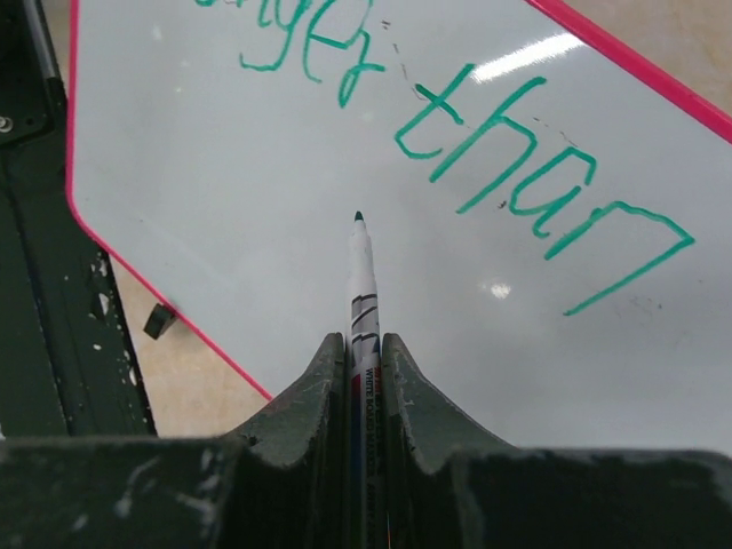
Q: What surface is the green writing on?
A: The writing is on a whiteboard with a pinkish-red border.
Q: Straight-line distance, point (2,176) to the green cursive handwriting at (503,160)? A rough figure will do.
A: 43 centimeters
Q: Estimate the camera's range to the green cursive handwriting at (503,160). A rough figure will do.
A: 20 centimeters
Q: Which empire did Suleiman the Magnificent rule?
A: The Ottoman Empire
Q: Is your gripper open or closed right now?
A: Closed around a marker
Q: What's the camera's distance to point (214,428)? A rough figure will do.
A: 39 centimeters
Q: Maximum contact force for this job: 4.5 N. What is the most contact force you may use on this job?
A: The most contact force I may use is 4.5 N.
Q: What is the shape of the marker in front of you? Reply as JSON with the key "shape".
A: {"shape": "long thin cylinder"}
